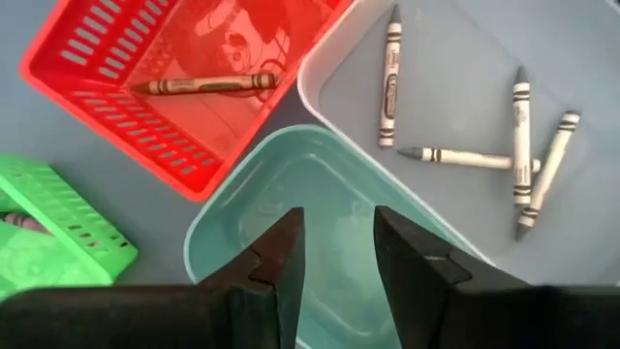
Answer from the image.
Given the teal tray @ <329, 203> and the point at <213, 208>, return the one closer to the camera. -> point at <213, 208>
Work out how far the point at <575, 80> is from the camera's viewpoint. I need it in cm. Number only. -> 19.9
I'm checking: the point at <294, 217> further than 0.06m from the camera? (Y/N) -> Y
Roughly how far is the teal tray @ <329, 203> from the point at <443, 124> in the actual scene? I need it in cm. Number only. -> 9.0
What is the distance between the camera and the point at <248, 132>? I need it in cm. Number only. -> 15.4
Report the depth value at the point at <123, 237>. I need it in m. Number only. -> 0.210
